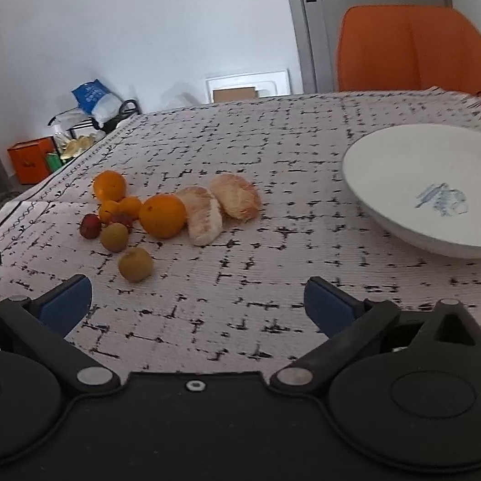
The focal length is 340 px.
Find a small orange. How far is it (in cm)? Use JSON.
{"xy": [162, 215], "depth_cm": 29.8}
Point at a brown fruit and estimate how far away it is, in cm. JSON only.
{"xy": [136, 263], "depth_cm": 26.4}
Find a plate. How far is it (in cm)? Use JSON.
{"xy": [458, 193], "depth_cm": 24.9}
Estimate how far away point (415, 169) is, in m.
0.293
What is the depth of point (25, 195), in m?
0.488
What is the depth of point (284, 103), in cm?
57.2
